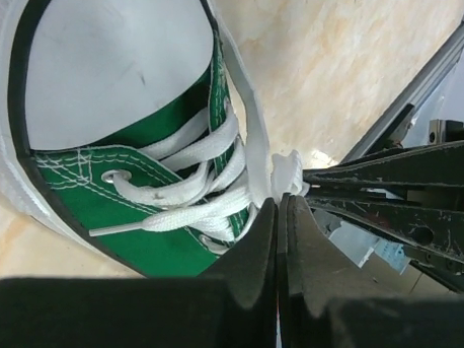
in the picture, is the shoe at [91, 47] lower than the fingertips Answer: no
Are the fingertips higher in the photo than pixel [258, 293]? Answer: yes
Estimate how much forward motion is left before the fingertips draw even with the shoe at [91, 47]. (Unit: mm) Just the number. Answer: 13
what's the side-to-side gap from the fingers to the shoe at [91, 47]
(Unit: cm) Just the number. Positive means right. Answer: -5.1
